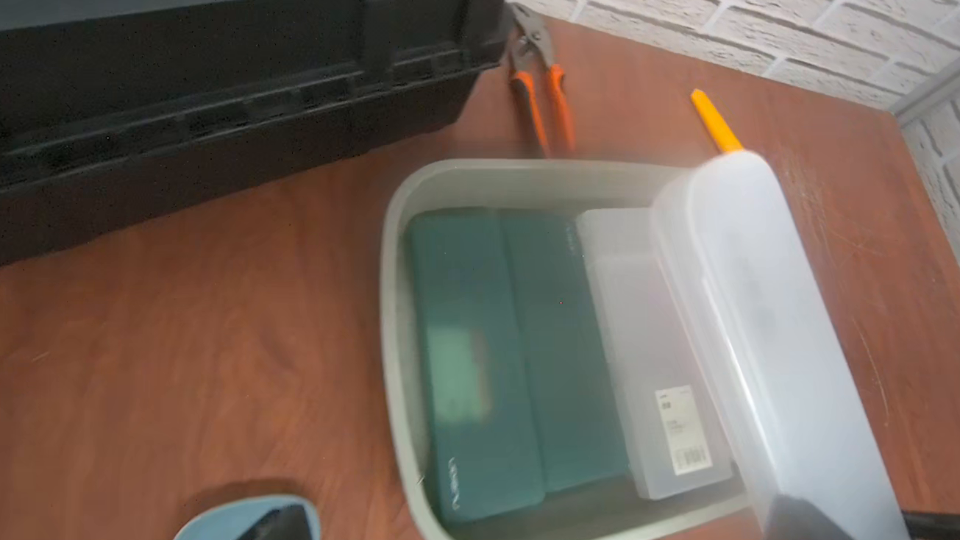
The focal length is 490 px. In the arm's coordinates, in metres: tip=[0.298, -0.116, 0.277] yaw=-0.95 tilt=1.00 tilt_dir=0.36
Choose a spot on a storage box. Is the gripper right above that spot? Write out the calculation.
Storage box: at (392, 276)
Going straight down, the gripper lands at: (386, 518)
Gap right in the image ≈ -0.021 m
Gap up in the image ≈ 0.127 m
Image right, in the arm's axes = (cos(yaw), sin(yaw)) = (cos(-0.95), sin(-0.95)) = (0.582, -0.813)
Image up, in the arm's axes = (-sin(yaw), cos(yaw)) = (0.813, 0.582)
Move = gap right × image right + gap up × image up = -0.021 × (0.582, -0.813) + 0.127 × (0.813, 0.582) = (0.091, 0.091) m
Goal = tip + move = (0.298, -0.116) + (0.091, 0.091) = (0.389, -0.025) m
Length of the move = √(0.091² + 0.091²) = 0.129 m
Lined up (within 0.02 m)? 0.129 ≥ 0.02, so no
